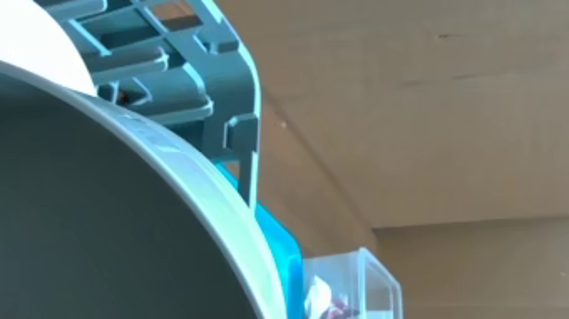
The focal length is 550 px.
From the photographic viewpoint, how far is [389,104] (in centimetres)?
72.7

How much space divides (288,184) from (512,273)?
0.735m

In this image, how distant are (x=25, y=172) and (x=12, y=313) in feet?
0.123

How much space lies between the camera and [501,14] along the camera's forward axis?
0.543 m

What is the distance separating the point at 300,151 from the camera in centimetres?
81.6

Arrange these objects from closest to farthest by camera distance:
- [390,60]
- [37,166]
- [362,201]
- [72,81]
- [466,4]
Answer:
[37,166] → [72,81] → [466,4] → [390,60] → [362,201]

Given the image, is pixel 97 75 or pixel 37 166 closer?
pixel 37 166

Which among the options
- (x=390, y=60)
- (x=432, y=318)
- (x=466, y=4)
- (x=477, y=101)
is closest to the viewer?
(x=466, y=4)

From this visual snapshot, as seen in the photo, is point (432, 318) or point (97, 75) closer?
point (97, 75)

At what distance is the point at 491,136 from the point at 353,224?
387 millimetres

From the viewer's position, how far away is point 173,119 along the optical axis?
410mm

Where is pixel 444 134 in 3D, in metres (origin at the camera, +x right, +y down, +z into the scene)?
(0.236, -0.036, 0.804)

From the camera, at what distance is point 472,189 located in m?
1.032

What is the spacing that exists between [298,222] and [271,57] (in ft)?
0.822

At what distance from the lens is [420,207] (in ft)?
3.756

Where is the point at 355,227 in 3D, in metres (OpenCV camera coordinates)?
(0.148, 0.143, 1.125)

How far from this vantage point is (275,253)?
66.0 centimetres

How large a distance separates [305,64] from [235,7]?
0.401 ft

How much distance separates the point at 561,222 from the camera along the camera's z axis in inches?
48.00

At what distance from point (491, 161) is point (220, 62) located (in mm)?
644

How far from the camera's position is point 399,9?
21.32 inches

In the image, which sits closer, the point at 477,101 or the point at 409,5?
the point at 409,5

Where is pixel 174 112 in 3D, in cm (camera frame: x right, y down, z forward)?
(-8.2, -3.5, 41.0)
